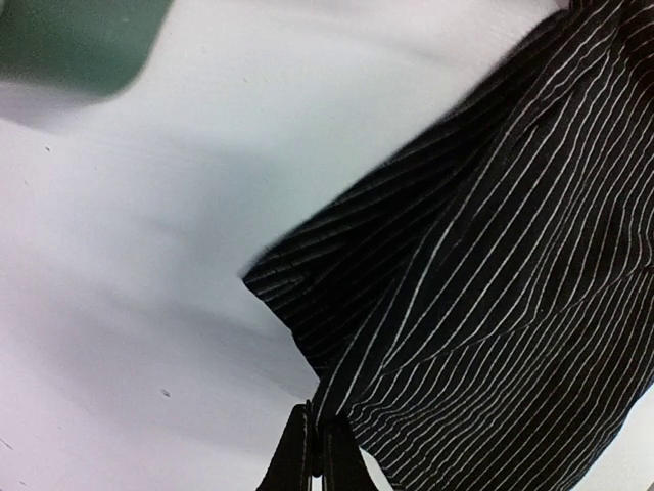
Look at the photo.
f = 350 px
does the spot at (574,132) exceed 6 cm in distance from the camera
yes
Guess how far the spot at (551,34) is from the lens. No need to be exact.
It's 10 cm away.
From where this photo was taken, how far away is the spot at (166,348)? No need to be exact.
It's about 15 cm away.
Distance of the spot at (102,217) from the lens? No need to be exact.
About 14 cm from the camera.
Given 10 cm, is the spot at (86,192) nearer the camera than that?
no
